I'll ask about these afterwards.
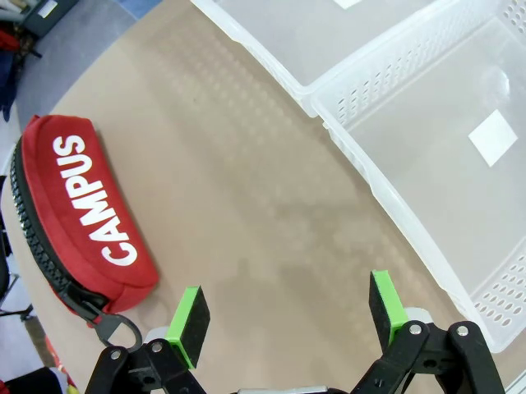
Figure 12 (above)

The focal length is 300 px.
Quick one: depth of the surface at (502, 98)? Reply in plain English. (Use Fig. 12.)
The scene depth at the surface at (502, 98) is 8.3 inches.

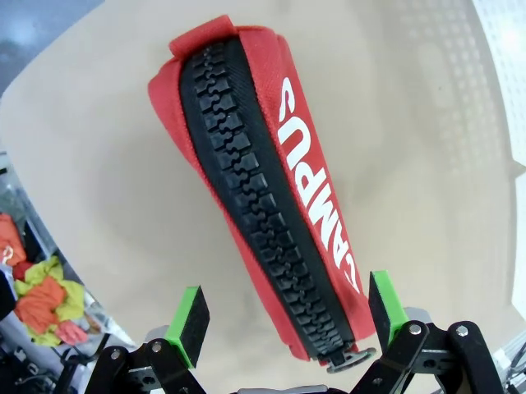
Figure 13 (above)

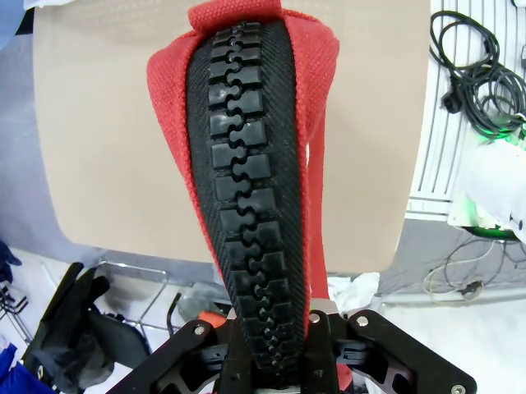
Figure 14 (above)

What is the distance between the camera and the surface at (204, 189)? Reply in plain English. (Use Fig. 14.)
The range from the camera to the surface at (204, 189) is 2.7 inches.

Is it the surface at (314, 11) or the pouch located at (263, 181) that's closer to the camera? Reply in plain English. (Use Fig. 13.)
When the surface at (314, 11) and the pouch located at (263, 181) are compared by distance to the camera, the closer is the pouch located at (263, 181).

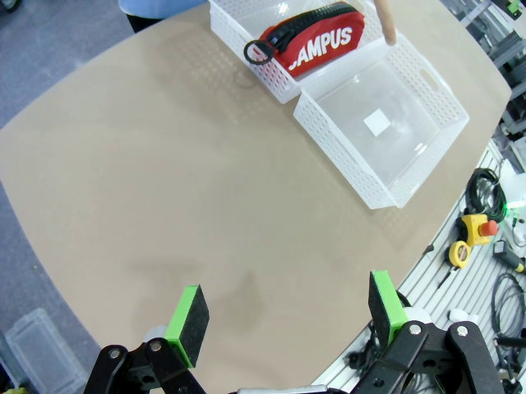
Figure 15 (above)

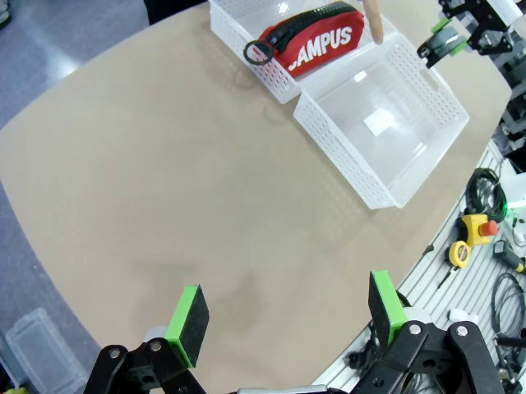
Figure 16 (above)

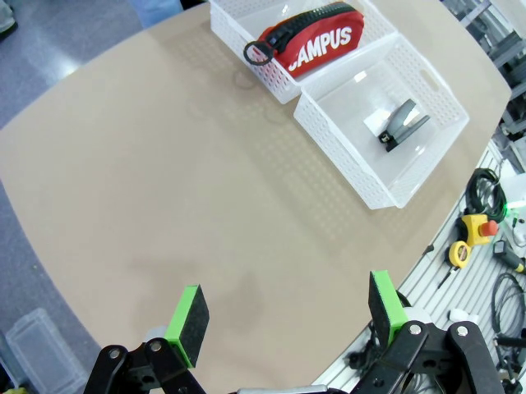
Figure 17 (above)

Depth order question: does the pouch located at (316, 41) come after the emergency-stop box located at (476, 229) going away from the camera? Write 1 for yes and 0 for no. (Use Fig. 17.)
0

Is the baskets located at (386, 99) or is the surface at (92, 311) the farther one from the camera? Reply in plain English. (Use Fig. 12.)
Of the baskets located at (386, 99) and the surface at (92, 311), the one with the larger depth is the baskets located at (386, 99).

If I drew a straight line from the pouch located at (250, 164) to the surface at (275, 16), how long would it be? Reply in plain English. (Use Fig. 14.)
The surface at (275, 16) lies at a distance from the pouch located at (250, 164) of about 2.0 inches.

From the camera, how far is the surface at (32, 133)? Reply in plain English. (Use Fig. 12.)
Looking through the camera, the surface at (32, 133) is about 8.5 inches away.

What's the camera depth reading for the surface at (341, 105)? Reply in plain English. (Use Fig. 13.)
From the lens, the surface at (341, 105) is about 7.8 inches away.

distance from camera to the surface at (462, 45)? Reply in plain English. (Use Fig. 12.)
Along the camera's viewing axis, the surface at (462, 45) is 8.8 inches out.

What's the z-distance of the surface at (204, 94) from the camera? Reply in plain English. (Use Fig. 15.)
Looking through the camera, the surface at (204, 94) is about 16.6 inches away.

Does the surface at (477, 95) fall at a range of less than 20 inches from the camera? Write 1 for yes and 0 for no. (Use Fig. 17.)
0

